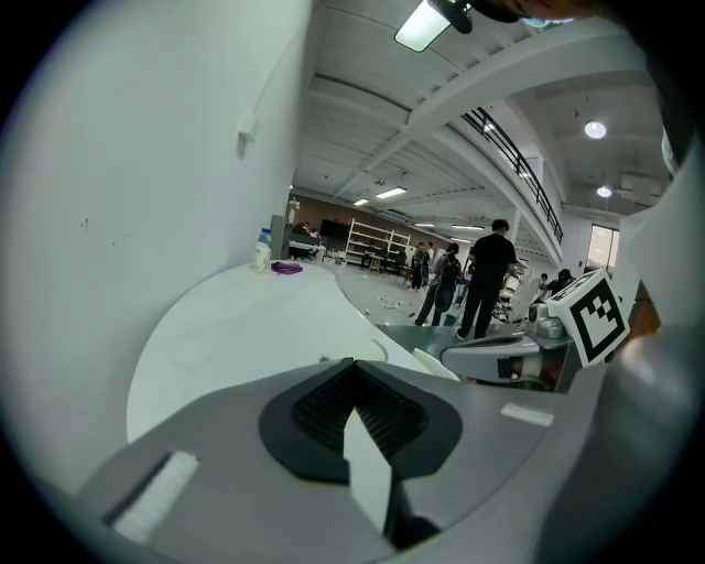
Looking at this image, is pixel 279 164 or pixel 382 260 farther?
pixel 382 260

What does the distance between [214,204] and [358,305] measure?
2970 millimetres

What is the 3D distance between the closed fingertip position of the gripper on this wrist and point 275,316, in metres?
0.38

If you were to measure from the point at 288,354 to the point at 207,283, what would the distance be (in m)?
0.41

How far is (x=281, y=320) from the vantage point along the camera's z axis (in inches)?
16.32

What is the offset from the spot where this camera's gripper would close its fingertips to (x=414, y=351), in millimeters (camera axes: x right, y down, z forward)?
(215, 211, 430)

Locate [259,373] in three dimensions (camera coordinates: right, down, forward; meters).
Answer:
(-0.159, 0.166, 0.240)

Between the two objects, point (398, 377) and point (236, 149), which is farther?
point (236, 149)

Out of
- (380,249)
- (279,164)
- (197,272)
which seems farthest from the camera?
(380,249)

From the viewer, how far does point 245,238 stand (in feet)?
2.75

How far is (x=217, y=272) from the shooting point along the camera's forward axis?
22.39 inches

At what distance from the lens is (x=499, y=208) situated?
9.887 ft

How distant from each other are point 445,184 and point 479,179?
1200mm

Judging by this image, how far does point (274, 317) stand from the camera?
1.361ft

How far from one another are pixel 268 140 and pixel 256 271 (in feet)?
2.51

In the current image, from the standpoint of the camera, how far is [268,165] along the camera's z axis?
907 mm

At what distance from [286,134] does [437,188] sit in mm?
3542

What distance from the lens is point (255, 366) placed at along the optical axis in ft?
0.83

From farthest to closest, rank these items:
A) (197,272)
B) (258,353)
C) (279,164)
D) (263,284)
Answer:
1. (279,164)
2. (263,284)
3. (197,272)
4. (258,353)

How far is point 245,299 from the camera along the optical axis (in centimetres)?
45.4

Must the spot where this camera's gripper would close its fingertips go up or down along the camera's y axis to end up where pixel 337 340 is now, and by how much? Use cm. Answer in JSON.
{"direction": "down", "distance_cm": 10.3}

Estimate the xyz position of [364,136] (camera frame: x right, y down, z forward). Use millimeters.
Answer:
(193, -2229, 2133)

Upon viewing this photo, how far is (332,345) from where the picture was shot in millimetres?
374

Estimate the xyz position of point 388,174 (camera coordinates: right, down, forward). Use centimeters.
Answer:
(82.7, -234.5, 336.6)

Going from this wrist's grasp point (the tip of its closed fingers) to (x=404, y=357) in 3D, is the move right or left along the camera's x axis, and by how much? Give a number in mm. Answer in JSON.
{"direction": "right", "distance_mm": 127}

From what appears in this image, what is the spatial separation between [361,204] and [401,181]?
2.07m

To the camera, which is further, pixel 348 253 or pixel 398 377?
pixel 348 253
